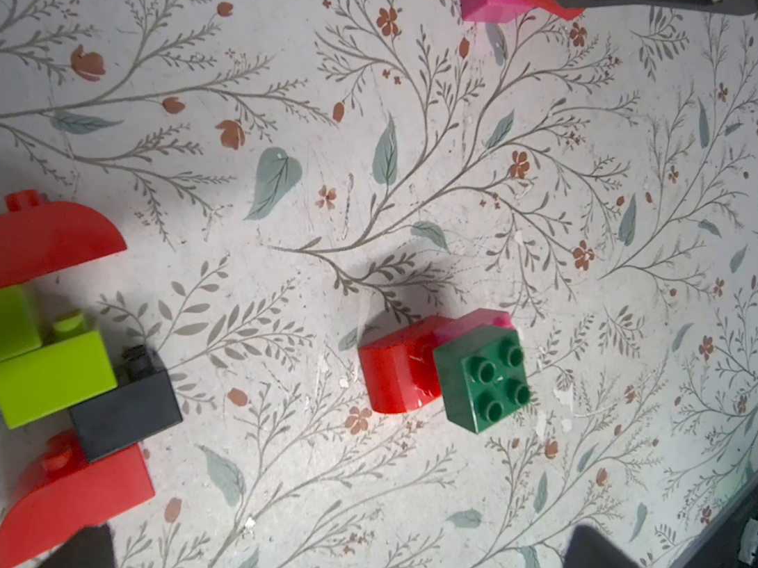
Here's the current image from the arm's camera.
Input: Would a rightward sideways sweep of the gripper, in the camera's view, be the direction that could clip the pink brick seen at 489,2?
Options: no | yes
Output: yes
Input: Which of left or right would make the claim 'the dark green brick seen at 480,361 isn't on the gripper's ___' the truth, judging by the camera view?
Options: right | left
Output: left
